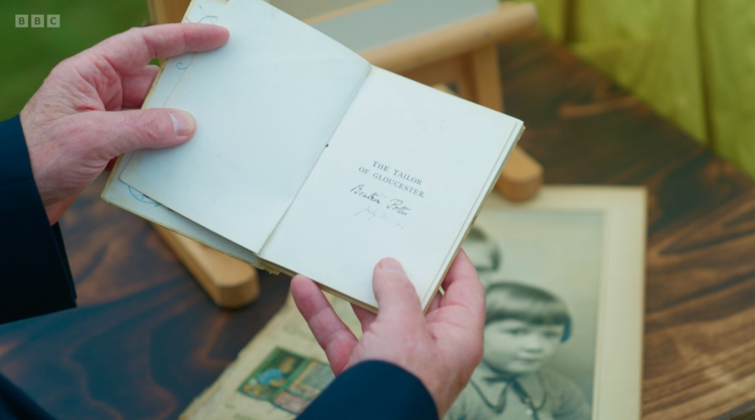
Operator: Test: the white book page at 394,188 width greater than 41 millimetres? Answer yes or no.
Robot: Yes
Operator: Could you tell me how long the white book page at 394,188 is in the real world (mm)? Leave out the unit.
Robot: 133
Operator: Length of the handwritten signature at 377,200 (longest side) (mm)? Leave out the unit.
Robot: 33
